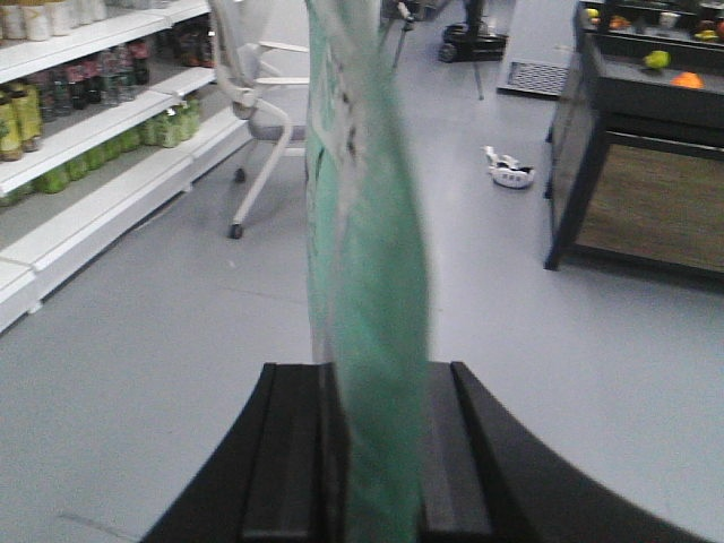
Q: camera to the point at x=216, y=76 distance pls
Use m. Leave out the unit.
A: 1.942
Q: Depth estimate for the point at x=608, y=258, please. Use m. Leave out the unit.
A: 2.053
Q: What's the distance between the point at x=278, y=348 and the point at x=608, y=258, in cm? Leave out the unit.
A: 124.0
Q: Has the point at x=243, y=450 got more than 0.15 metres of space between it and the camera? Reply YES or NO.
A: NO
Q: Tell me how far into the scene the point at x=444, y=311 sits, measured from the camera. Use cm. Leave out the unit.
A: 186.5
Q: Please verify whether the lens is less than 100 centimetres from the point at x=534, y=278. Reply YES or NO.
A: NO
